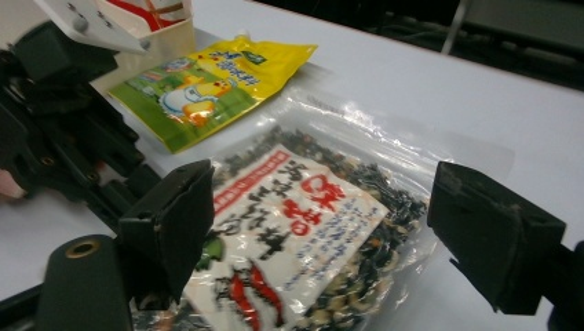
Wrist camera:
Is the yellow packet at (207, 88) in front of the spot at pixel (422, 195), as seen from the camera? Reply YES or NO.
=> NO.
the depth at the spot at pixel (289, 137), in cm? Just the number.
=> 26.4
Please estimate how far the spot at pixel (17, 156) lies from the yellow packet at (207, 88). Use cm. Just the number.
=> 17.2
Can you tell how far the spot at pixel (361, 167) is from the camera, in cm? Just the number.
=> 23.1
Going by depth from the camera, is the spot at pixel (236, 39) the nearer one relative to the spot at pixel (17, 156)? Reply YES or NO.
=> NO.
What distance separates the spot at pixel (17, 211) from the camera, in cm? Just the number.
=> 22.6
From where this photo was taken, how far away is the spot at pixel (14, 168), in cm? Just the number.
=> 15.8
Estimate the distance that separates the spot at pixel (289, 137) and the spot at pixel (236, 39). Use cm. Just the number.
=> 19.9
